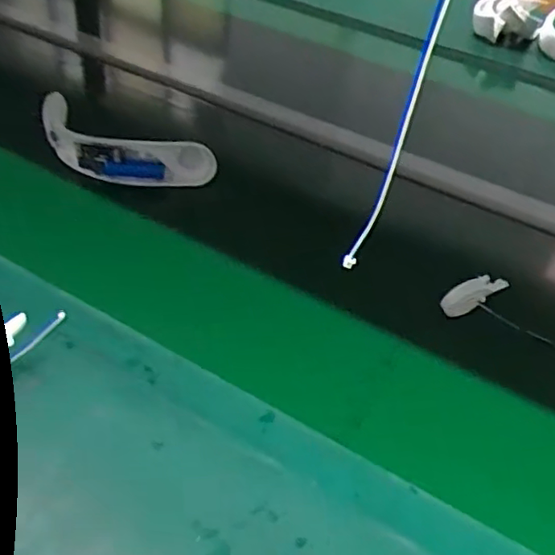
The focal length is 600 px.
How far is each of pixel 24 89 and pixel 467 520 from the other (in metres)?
1.49

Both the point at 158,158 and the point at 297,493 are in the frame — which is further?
the point at 158,158

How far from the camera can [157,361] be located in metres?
0.49

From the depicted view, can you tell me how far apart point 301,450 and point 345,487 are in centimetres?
4.1

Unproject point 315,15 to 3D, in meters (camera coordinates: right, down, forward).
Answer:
(0.077, -0.529, 1.219)

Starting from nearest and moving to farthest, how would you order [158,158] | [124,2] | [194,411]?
[194,411] < [158,158] < [124,2]

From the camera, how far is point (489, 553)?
1.308 ft

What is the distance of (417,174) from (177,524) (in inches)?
20.60

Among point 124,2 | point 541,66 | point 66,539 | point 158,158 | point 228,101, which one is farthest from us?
point 124,2

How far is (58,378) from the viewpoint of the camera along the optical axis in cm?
47.4

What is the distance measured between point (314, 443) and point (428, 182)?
0.42 meters

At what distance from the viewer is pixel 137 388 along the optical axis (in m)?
0.47

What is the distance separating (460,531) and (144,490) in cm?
21.6

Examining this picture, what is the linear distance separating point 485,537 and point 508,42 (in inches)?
39.75

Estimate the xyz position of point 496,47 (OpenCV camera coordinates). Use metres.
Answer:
(0.401, -0.420, 1.104)

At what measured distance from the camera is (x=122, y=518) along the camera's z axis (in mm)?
398

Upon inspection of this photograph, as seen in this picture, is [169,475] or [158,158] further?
[158,158]

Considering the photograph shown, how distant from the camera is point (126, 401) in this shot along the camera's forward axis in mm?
465

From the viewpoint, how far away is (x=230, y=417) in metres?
0.46

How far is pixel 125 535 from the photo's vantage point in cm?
39.1

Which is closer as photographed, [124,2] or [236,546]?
[236,546]

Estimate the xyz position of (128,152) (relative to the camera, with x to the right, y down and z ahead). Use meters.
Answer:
(-0.171, -0.143, 0.690)

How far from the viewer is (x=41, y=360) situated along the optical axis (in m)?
0.48
